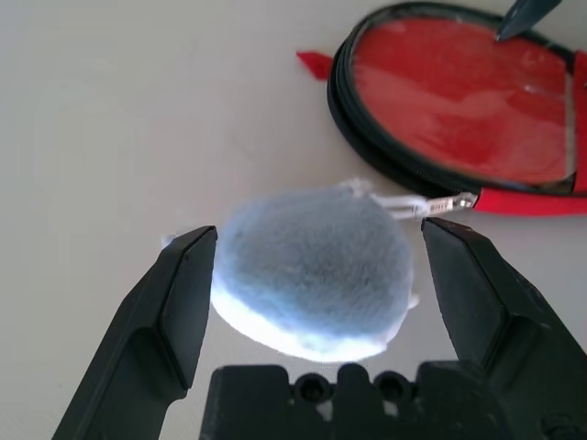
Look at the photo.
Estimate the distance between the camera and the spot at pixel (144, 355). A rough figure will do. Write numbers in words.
three inches
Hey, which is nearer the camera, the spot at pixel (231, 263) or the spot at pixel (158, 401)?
the spot at pixel (158, 401)
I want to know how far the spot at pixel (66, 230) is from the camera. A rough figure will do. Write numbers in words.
eight inches
